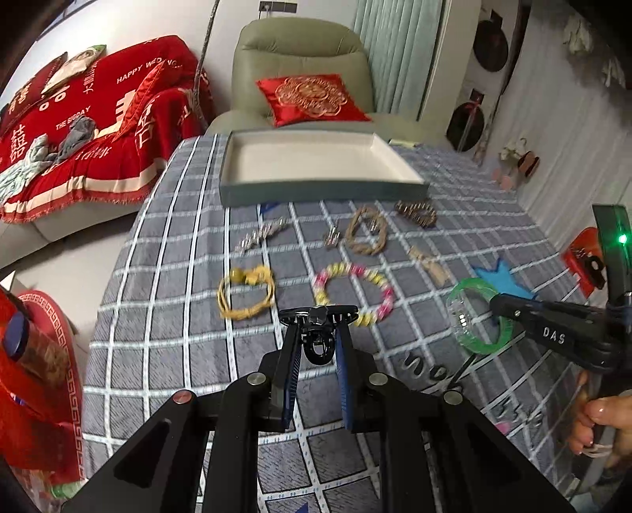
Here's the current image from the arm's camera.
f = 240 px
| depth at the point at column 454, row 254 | 273 millimetres. |
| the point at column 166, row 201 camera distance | 272 millimetres. |
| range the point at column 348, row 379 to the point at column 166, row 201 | 319 millimetres. |
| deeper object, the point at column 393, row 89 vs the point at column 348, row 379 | The point at column 393, row 89. |
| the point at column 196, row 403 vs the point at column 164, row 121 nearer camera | The point at column 196, row 403. |
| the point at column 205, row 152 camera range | 379 millimetres. |
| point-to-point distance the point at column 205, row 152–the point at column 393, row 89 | 1205 millimetres. |
